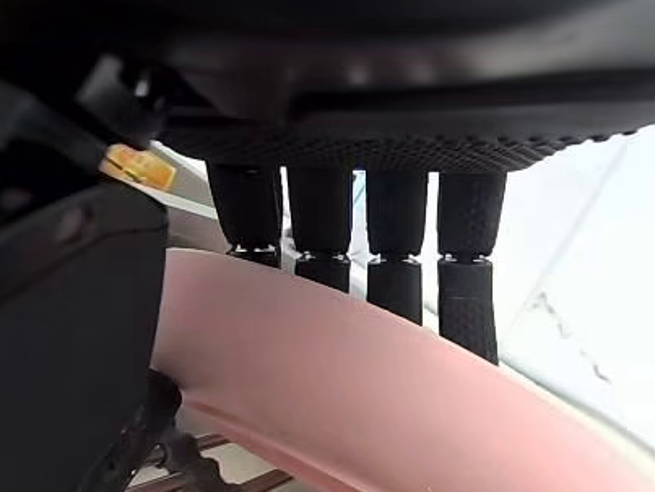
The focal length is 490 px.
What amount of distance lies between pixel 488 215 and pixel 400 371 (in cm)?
5.5

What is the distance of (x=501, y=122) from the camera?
0.07 metres

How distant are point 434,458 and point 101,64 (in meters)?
0.08

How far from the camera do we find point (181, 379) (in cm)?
9.5

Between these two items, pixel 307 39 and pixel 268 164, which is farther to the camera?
pixel 268 164

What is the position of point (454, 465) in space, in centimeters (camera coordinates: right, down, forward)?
(2.3, 4.0, 9.0)

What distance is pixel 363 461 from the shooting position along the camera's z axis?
0.299 feet

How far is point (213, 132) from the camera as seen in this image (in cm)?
8.4

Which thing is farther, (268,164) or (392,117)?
(268,164)

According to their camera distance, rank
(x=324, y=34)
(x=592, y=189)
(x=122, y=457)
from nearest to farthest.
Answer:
(x=324, y=34), (x=122, y=457), (x=592, y=189)

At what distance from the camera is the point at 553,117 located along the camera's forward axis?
6.5cm

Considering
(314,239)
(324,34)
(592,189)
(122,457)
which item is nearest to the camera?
(324,34)

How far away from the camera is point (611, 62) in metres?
0.06

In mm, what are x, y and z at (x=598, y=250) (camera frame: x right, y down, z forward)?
(224, 5, 379)

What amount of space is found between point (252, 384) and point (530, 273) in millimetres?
373

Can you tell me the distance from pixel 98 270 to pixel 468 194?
0.09 meters

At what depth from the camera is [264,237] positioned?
0.13 m

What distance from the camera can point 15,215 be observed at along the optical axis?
57 millimetres

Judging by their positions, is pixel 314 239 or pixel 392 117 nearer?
pixel 392 117

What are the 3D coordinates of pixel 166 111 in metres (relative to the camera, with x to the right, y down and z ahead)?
(-0.022, -0.019, 0.069)

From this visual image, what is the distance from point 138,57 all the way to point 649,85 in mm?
63

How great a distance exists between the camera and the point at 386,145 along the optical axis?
8.5 centimetres

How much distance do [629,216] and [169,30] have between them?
1.329 ft
